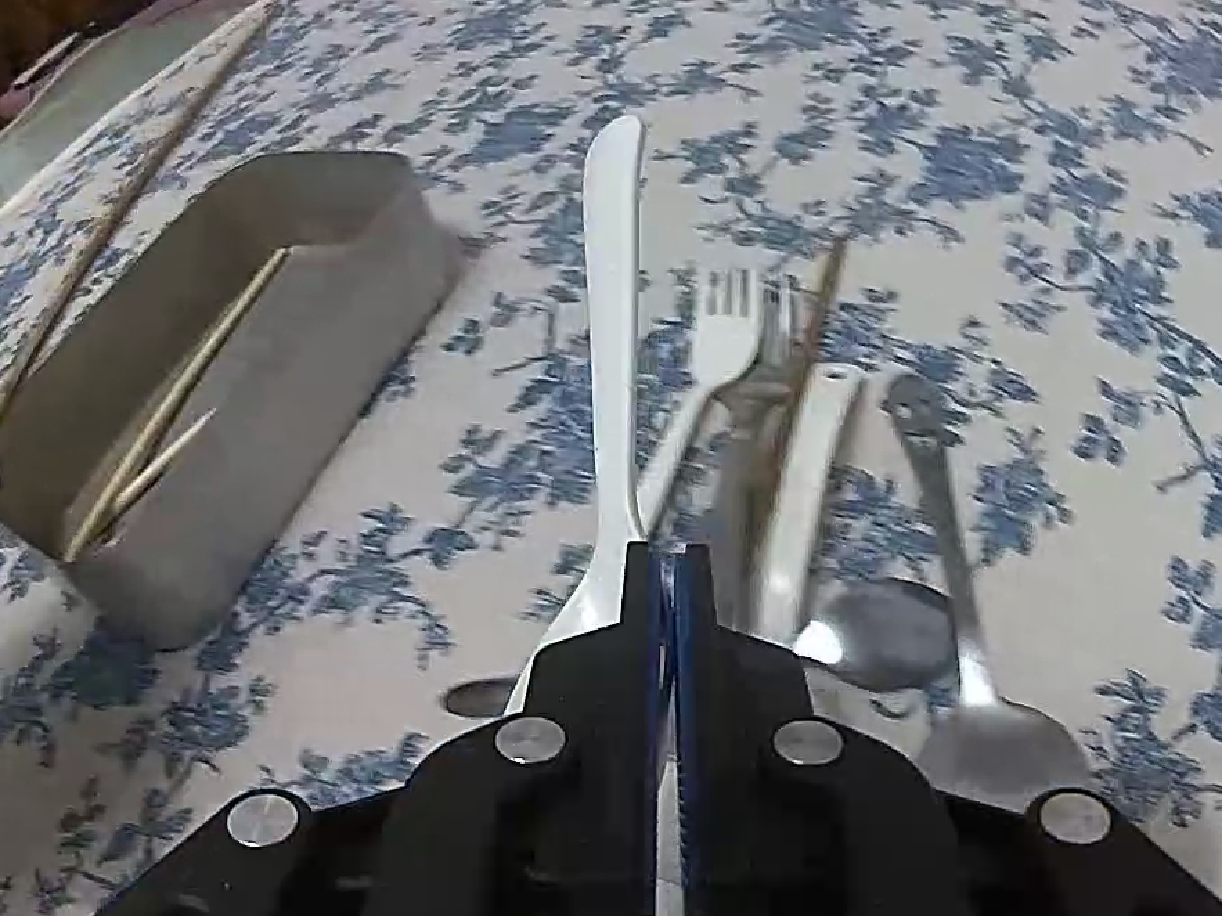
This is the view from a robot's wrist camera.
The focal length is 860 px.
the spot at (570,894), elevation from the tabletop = 13 centimetres
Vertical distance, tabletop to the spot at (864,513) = 0 centimetres
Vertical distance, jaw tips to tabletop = 9 centimetres
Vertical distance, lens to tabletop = 21 centimetres
